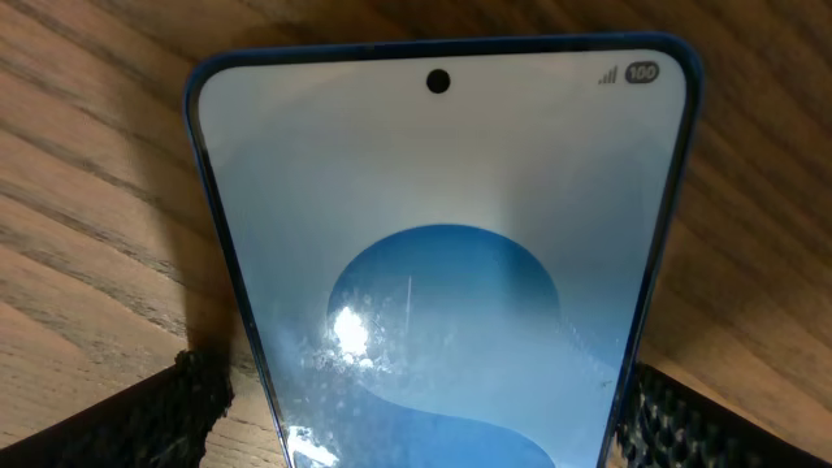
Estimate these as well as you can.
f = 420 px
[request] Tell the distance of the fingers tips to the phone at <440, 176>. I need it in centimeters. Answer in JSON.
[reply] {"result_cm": 5.0}
